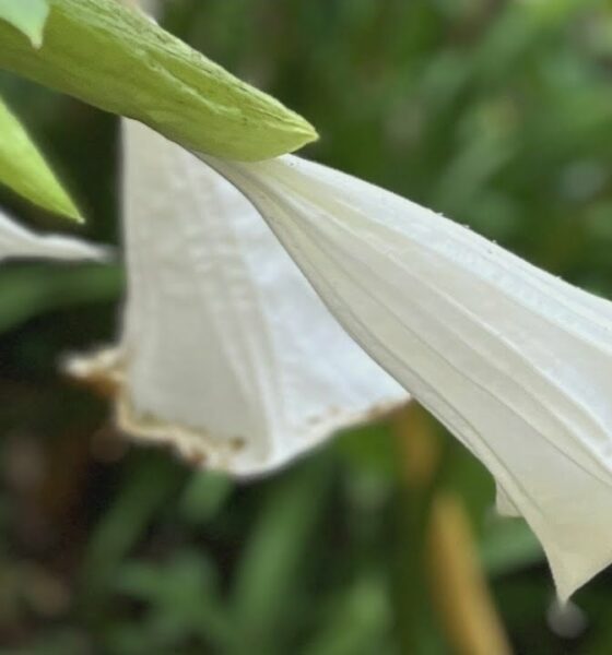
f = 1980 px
1. Could you estimate how far the white flower tube at (225, 326) is from the camera? Answer in cm. Just the number.
69.6
2. What's the range from the camera to point (236, 281)? Answer in cm. Just the number.
68.8
3. Which is closer: point (210, 348), point (409, 420)?
point (210, 348)
4. What's the depth of point (143, 376) in this frame? Answer in cm. Just the number.
72.3
5. How far are point (236, 281) and the white flower tube at (225, 326) from each other? Answer in cm. Just the number.
1.8
